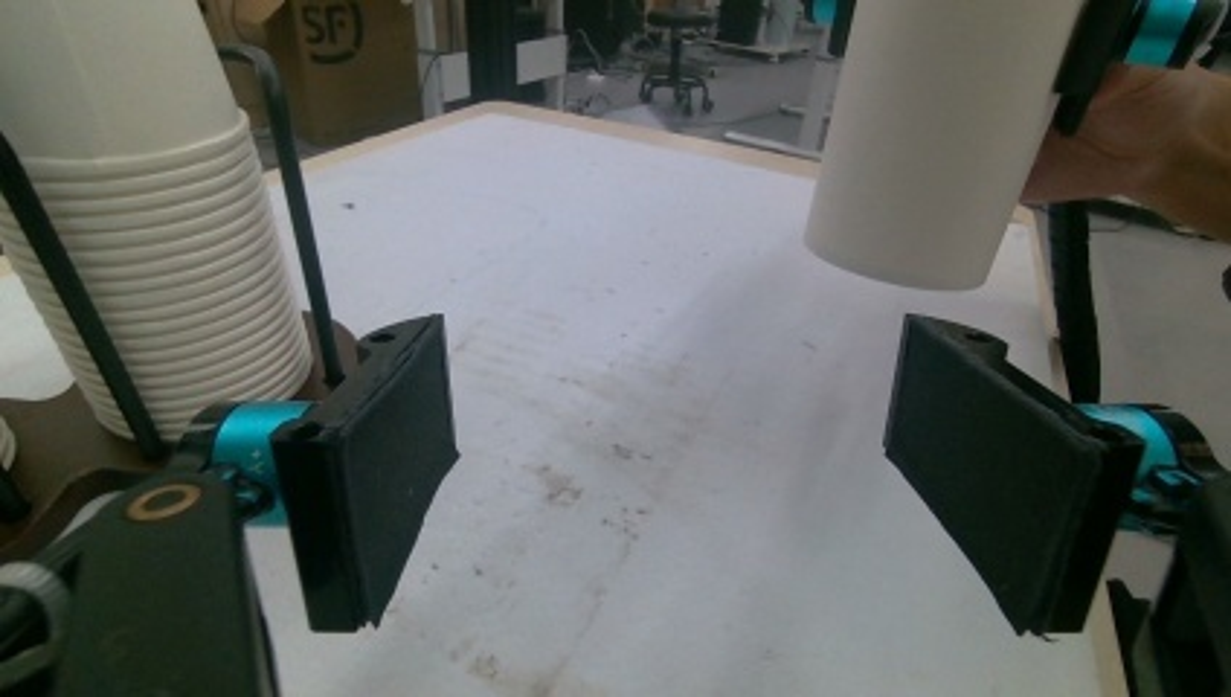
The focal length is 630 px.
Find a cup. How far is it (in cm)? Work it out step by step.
Location: (921, 132)
Edges: (835, 104), (1035, 154)
Size in the image = √((1035 - 835)² + (154 - 104)²) = 206 px
Physical size ≈ 5.4 cm
Depth = focal length × physical size / size in the image = 630 × 5.4 / 206 = 16.5 cm
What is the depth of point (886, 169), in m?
0.171
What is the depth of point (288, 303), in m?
0.244
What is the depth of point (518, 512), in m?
0.222
